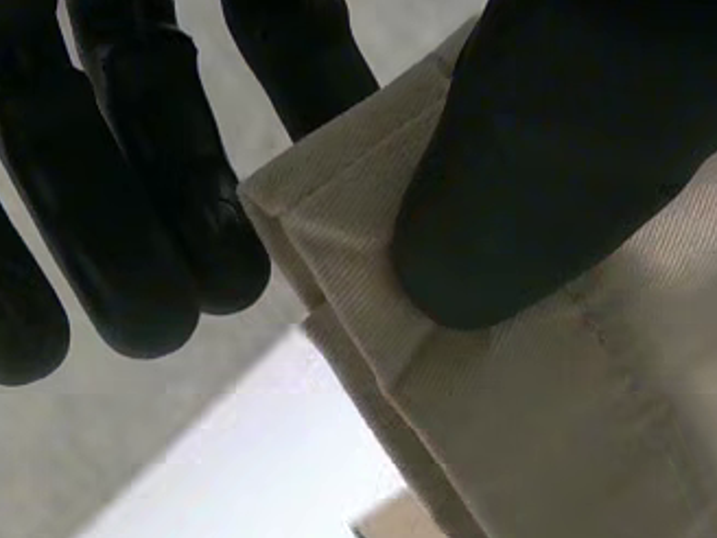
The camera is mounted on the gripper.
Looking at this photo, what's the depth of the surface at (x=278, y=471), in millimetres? 621 mm
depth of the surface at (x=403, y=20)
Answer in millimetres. 879 mm
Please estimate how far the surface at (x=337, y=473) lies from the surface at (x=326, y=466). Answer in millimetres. 18 mm
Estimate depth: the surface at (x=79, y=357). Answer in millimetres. 749 mm
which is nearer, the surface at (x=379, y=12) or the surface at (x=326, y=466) the surface at (x=326, y=466)
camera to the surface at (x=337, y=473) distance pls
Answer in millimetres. 571 mm
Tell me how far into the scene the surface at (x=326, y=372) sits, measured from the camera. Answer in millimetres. 708 mm
